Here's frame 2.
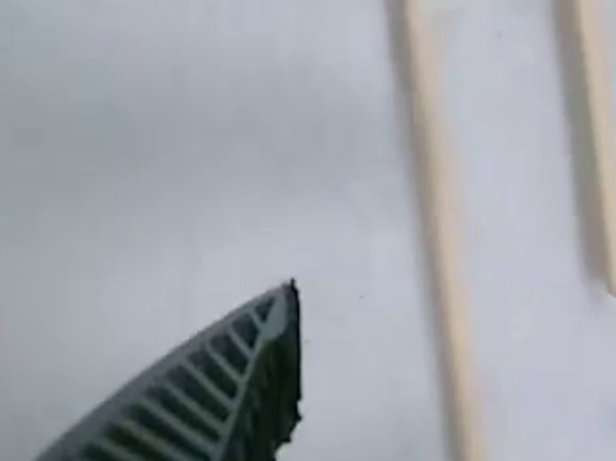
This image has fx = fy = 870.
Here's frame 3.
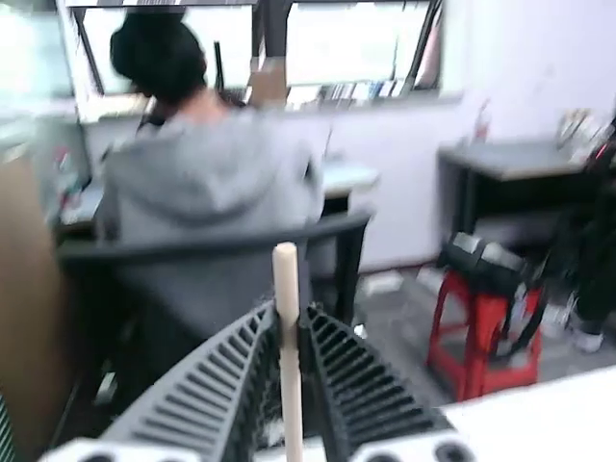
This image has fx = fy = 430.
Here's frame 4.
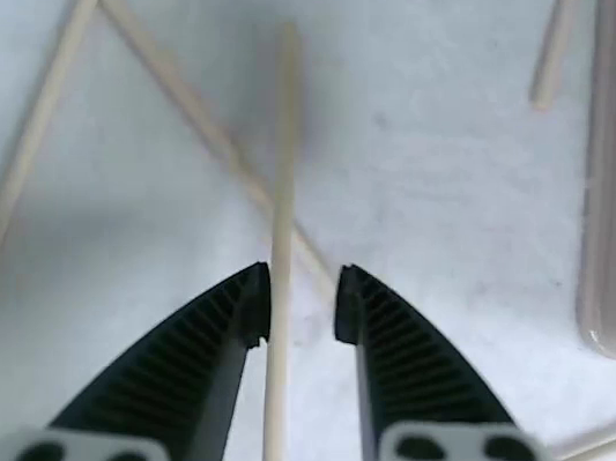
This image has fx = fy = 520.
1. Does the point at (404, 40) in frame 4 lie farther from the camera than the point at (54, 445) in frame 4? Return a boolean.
True
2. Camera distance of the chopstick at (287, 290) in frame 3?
About 0.13 metres from the camera.
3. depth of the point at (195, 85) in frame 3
Maybe 0.91 metres.
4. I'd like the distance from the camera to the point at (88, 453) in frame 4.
Its depth is about 0.07 metres.
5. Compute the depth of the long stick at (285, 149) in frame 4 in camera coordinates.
Roughly 0.17 metres from the viewpoint.
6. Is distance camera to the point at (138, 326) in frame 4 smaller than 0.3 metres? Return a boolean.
True
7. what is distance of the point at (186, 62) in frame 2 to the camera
Maybe 0.20 metres.
